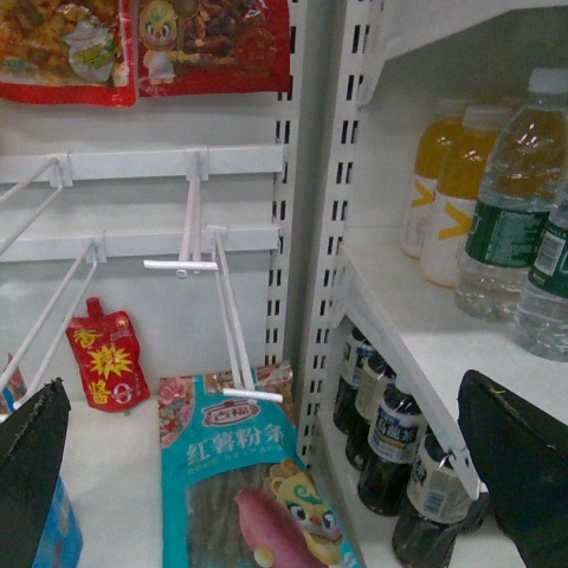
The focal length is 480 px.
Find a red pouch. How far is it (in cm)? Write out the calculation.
Location: (103, 340)
Opposite edges: (78, 363), (139, 344)
Size in pixels = √((139 − 78)² + (363 − 344)²) = 64 px
Actual size ≈ 9.0 cm
Depth = focal length × actual size ÷ size in pixels = 480 × 9.0 ÷ 64 = 67.5 cm
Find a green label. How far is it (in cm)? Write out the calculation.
Location: (503, 239)
Opposite edges: (500, 266), (509, 210)
Size in pixels = √((509 − 500)² + (266 − 210)²) = 57 px
Actual size ≈ 5.1 cm
Depth = focal length × actual size ÷ size in pixels = 480 × 5.1 ÷ 57 = 42.9 cm
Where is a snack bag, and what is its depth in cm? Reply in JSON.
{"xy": [53, 52], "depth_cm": 45.0}
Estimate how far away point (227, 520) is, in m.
0.500
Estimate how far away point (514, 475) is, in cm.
8.6
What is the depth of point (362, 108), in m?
0.548
